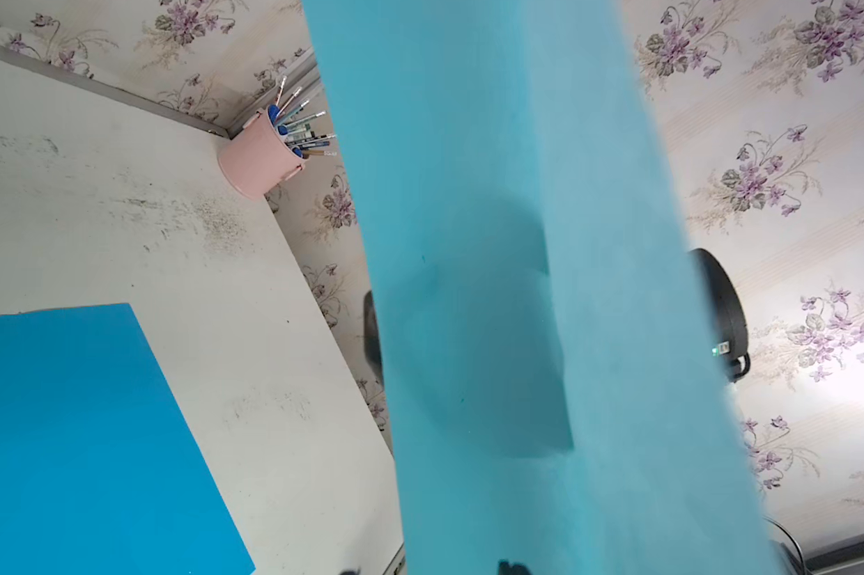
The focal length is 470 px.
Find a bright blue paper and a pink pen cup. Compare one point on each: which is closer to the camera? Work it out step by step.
Bright blue paper: pixel (89, 545), depth ≈ 37.6 cm
Pink pen cup: pixel (256, 162), depth ≈ 75.8 cm
Compare the depths: 37.6 < 75.8
Closer to the camera: bright blue paper
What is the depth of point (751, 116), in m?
0.674
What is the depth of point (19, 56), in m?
0.542
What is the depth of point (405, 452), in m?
0.120
